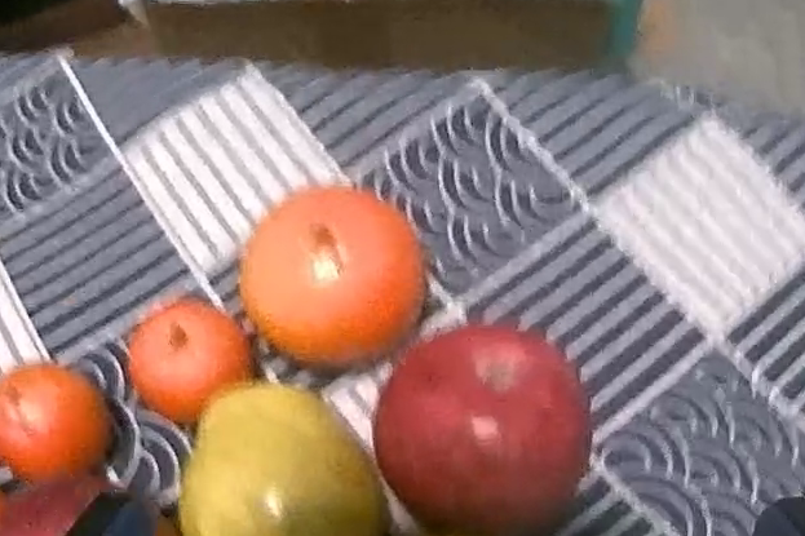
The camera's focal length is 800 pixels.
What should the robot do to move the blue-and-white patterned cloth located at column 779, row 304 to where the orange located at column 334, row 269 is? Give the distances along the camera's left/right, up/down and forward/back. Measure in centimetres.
left 17.5, up 1.3, back 5.0

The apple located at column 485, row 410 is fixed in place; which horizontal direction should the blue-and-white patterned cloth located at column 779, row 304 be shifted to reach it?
left

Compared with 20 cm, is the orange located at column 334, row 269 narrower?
yes

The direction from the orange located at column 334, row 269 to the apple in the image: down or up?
down

